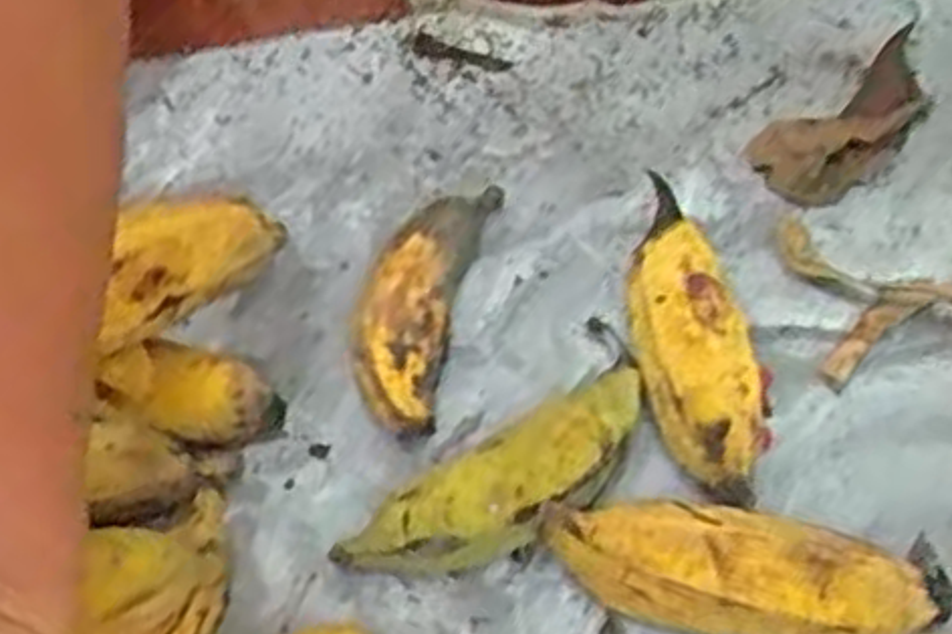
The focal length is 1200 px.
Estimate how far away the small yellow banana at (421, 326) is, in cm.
44.2
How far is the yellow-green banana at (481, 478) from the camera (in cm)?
39.9
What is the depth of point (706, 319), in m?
0.421
